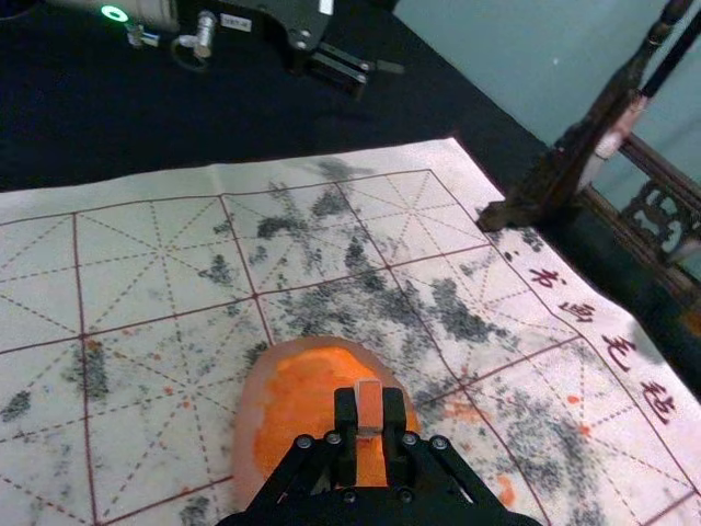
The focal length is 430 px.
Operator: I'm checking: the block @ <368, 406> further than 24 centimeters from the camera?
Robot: No
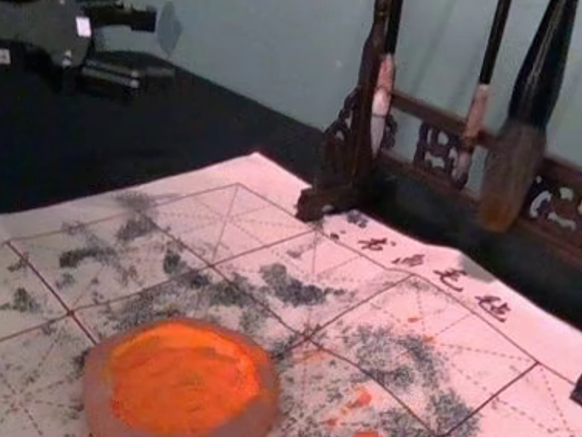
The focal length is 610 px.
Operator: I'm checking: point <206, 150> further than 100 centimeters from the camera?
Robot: No
